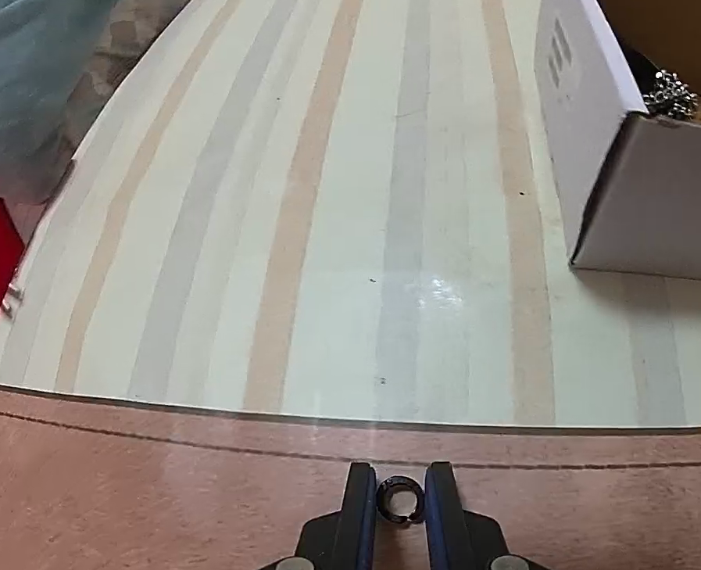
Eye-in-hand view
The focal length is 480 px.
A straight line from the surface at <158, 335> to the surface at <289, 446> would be 0.065 meters long.
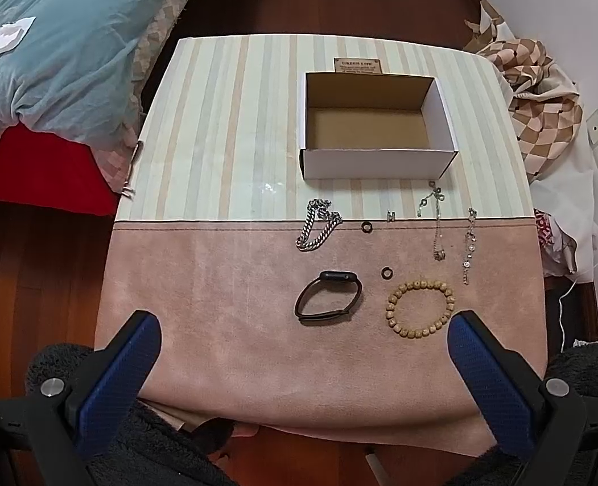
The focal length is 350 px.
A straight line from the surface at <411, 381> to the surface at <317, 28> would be 1.231 meters long.
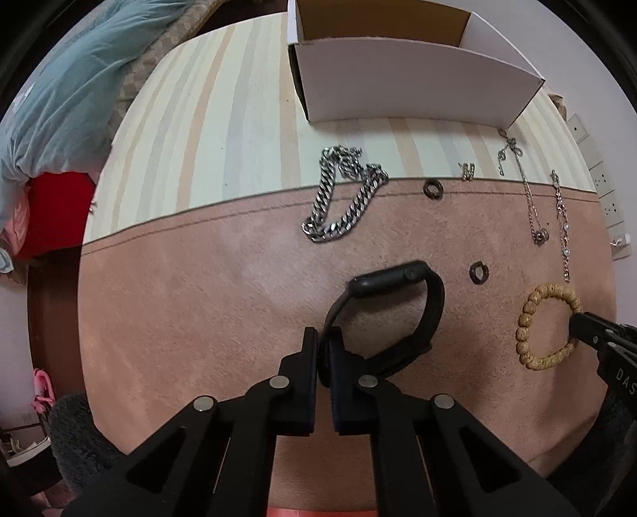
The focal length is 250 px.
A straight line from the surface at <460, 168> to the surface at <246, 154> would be 0.152 meters long.
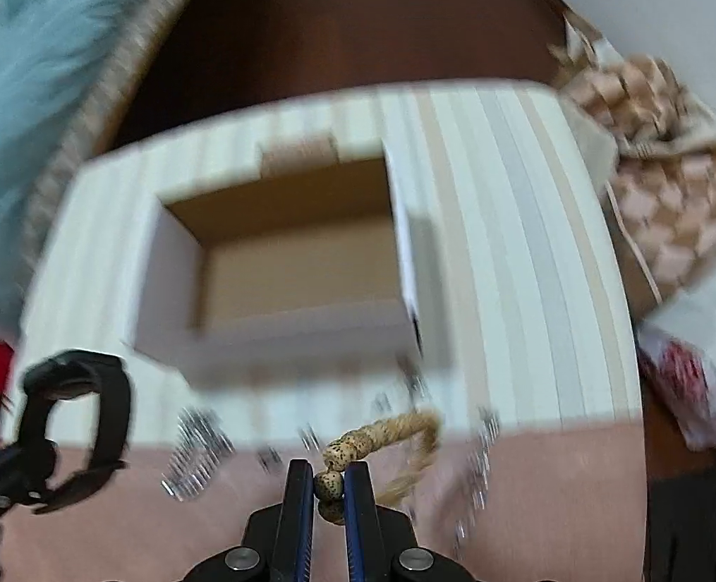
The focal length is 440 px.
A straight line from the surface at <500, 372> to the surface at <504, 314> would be 0.041 meters long.
